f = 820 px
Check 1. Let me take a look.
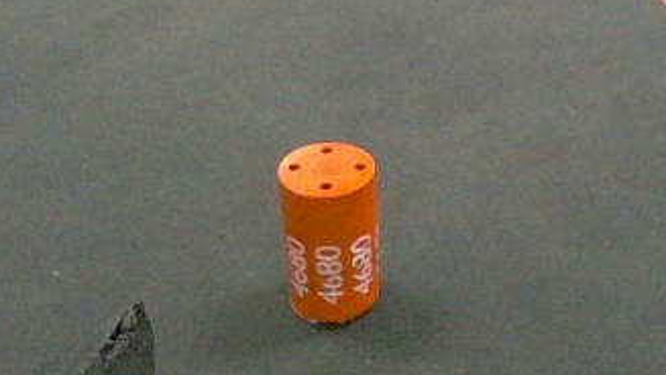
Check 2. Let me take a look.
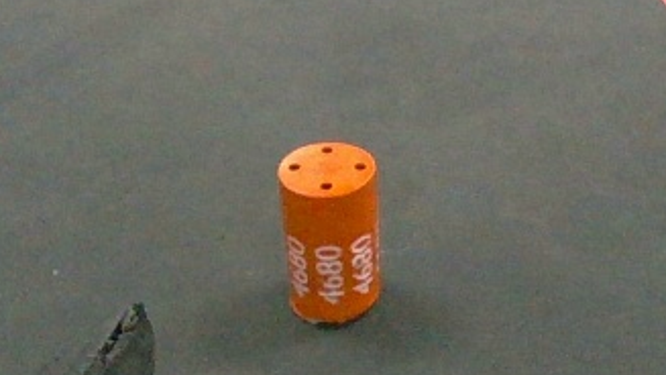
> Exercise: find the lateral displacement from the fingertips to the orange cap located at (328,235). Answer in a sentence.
Measured left/right from the fingertips, the orange cap located at (328,235) sits 5.2 cm left.
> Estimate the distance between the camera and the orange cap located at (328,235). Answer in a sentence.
The orange cap located at (328,235) lies at roughly 36.7 cm from the camera.
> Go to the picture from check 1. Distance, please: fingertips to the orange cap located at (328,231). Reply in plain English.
Straight-line range from the fingertips to the orange cap located at (328,231): 26.8 cm.
